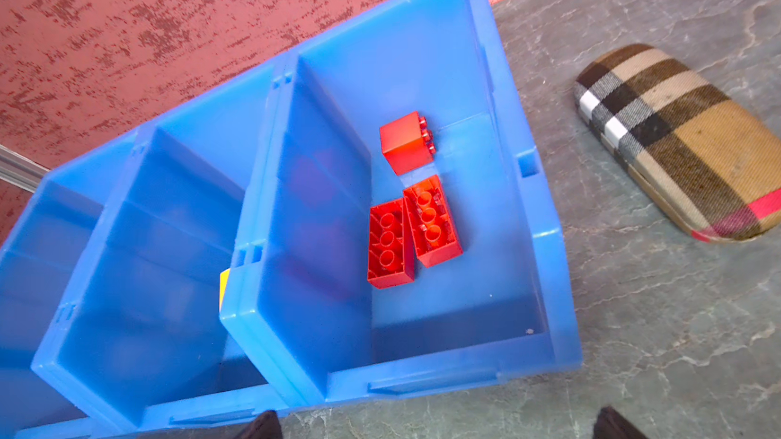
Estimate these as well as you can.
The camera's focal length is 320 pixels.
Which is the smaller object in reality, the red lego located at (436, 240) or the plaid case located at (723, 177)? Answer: The red lego.
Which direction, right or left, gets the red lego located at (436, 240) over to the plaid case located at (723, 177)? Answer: Right.
